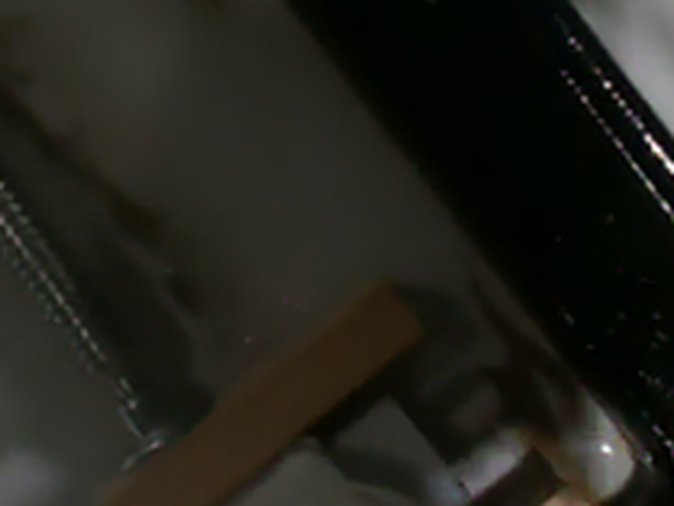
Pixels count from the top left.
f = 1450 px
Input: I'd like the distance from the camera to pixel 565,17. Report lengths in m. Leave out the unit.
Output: 0.321
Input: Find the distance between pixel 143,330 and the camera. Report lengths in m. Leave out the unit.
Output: 0.317
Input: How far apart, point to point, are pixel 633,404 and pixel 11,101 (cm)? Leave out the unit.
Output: 15.0
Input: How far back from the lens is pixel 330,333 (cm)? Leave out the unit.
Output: 30.0
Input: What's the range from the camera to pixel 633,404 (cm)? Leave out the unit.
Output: 32.4
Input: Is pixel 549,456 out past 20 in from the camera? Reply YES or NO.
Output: NO
